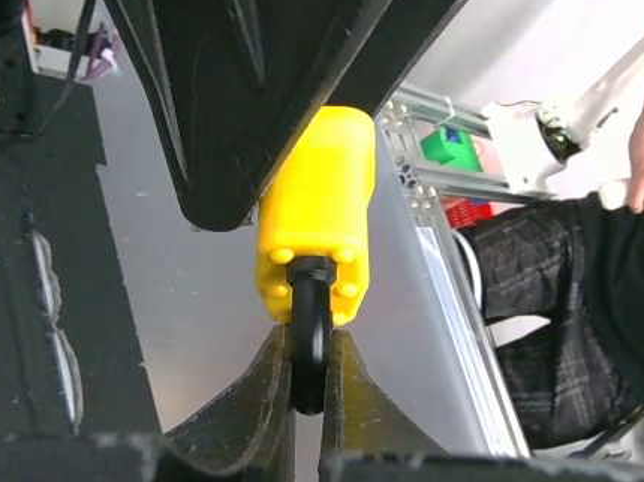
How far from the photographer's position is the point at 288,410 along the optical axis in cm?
9.0

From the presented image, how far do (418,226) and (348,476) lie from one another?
0.68 metres

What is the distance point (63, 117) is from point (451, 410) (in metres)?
0.46

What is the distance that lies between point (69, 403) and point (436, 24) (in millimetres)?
308

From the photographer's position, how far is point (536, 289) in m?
0.89

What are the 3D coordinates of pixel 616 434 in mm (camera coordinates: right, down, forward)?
(428, 282, 820)

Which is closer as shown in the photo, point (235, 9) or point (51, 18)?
point (235, 9)

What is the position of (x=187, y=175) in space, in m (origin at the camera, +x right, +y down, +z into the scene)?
(-0.027, -0.013, 0.120)

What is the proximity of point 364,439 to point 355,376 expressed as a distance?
0.03 metres

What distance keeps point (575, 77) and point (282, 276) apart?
1.83 metres

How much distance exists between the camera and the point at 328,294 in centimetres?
12.0

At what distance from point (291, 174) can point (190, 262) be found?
0.34 metres

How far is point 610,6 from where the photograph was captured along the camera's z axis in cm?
140.4

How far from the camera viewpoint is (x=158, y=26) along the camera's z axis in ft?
0.36

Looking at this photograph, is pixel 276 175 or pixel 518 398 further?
pixel 518 398

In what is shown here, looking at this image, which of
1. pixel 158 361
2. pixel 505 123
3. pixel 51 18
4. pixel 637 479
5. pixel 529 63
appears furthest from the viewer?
pixel 529 63

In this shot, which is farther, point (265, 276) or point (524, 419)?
point (524, 419)

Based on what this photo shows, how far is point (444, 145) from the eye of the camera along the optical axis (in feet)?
2.62

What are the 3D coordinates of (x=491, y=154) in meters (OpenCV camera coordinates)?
(0.272, -0.137, 0.934)

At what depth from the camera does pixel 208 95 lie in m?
0.11

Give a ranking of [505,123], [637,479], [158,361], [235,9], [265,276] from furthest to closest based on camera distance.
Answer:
[505,123], [158,361], [265,276], [235,9], [637,479]

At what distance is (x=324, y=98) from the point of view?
104 millimetres

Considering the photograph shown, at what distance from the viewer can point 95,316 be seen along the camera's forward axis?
0.38 metres
